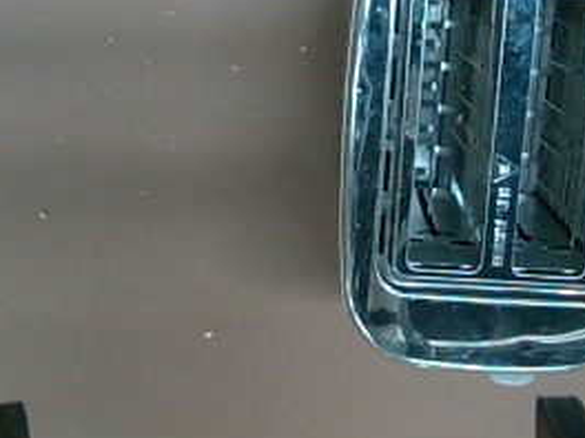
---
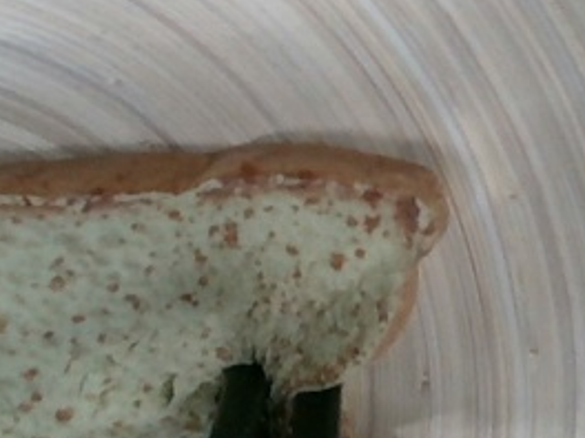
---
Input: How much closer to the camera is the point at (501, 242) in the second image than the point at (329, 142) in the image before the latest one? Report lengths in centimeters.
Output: 44.4 cm.
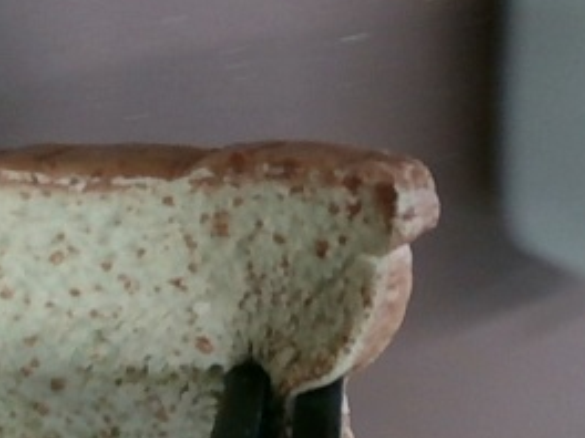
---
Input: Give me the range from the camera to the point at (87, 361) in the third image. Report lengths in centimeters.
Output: ~16.0 cm.
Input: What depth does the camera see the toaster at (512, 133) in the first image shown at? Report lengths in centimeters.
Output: ~42.3 cm.
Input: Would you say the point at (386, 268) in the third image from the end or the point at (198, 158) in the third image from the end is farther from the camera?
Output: The point at (198, 158) in the third image from the end.
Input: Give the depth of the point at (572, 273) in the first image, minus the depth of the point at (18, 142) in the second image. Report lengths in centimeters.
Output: 28.6 cm.
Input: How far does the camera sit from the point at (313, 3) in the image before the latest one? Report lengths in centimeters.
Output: ~13.3 cm.
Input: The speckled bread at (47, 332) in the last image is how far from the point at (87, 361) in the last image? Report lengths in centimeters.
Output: ~0.9 cm.
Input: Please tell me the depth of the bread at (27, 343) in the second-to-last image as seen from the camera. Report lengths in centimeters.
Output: ~15.6 cm.
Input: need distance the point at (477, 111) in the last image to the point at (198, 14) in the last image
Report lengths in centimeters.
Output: ~15.4 cm.
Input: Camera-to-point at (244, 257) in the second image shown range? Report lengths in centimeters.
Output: ~14.8 cm.
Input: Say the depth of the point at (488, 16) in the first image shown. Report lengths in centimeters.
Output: ~40.5 cm.
